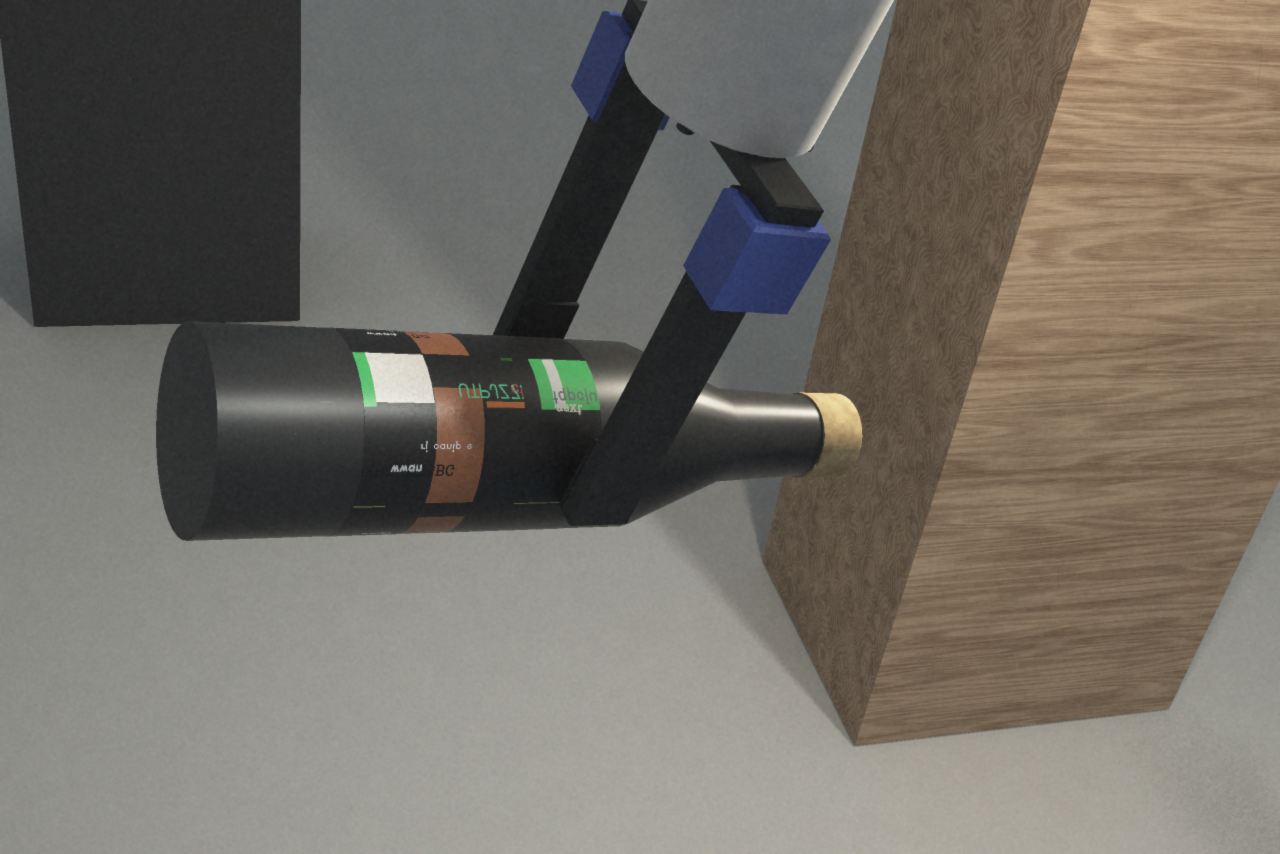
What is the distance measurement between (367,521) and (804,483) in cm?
131.4

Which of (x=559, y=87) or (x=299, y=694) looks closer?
(x=299, y=694)

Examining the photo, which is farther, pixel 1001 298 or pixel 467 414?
pixel 1001 298

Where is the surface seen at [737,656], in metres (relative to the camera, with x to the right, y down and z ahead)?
(0.113, 0.265, 1.692)

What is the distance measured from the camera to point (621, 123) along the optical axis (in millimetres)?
424

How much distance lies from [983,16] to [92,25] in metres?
1.13

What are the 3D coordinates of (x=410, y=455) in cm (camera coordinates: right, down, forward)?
(-6.3, 0.8, 40.5)

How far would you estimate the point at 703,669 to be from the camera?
1.67 m

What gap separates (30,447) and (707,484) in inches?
61.20

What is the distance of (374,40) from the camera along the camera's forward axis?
3.07 m

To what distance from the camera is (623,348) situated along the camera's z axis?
18.18 inches

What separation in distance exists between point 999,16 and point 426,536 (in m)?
0.92

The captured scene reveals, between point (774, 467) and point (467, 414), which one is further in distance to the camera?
point (774, 467)

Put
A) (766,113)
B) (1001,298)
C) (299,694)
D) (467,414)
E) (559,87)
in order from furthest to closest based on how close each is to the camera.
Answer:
(559,87), (299,694), (1001,298), (467,414), (766,113)

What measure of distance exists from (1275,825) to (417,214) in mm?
1589

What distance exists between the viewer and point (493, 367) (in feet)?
1.40

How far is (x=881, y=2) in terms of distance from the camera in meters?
0.35

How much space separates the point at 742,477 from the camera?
1.628ft

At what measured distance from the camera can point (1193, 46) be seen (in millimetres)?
1174

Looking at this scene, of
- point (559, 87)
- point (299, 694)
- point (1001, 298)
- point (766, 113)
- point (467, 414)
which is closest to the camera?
point (766, 113)

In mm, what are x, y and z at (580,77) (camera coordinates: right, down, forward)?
(-17, -102, 426)

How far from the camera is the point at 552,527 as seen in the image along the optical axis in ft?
1.49
